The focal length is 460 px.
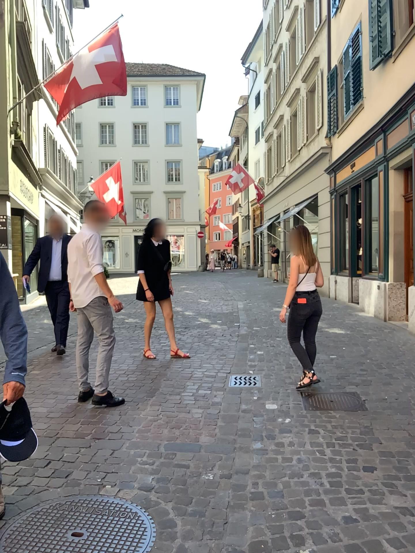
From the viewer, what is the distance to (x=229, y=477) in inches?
107

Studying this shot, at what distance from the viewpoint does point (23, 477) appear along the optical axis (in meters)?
2.71

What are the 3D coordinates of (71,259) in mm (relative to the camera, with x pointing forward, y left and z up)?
(3953, 1168, 134)

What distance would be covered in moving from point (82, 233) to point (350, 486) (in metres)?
2.75

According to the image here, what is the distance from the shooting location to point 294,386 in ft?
14.7

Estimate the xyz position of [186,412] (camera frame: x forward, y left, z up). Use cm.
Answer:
(377, 18, -112)

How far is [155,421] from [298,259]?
1973 millimetres

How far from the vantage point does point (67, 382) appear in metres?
4.60

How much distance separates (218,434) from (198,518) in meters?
1.05

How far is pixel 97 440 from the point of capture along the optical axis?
3232mm

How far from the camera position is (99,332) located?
13.1 ft

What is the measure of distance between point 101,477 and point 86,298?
166 cm

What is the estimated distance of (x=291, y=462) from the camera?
289 centimetres

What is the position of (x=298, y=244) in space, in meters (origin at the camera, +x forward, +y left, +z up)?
(4.35, -0.84, 0.29)

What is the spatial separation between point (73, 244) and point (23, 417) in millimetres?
2263

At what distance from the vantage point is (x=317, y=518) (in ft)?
7.46

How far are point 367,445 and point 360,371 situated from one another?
1728 millimetres

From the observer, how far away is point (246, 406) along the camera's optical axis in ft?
12.9
